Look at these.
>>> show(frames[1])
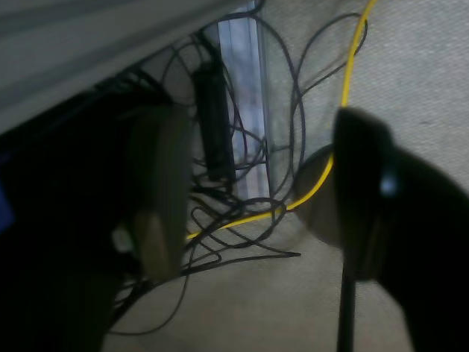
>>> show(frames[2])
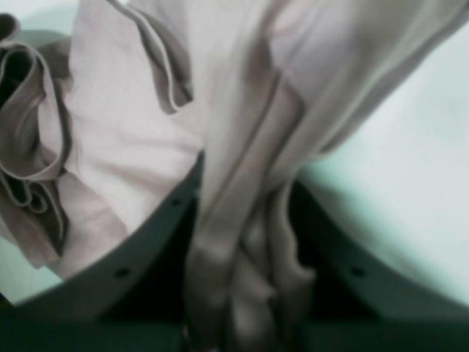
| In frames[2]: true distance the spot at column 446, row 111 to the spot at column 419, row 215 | 42 millimeters |
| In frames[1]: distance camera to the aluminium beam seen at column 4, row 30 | 187 millimeters |
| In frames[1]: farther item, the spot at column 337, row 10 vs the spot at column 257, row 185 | The spot at column 257, row 185 |
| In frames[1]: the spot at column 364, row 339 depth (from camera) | 871 millimeters |
